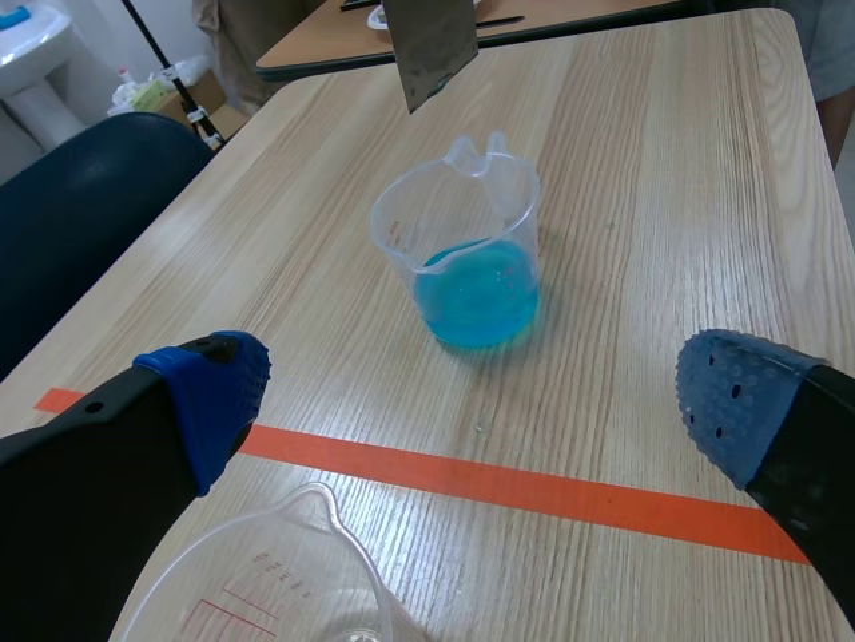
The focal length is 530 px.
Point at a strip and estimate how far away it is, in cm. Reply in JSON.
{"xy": [719, 524], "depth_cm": 22.2}
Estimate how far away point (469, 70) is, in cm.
59.4
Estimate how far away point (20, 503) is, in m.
0.063
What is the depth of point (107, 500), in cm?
7.6
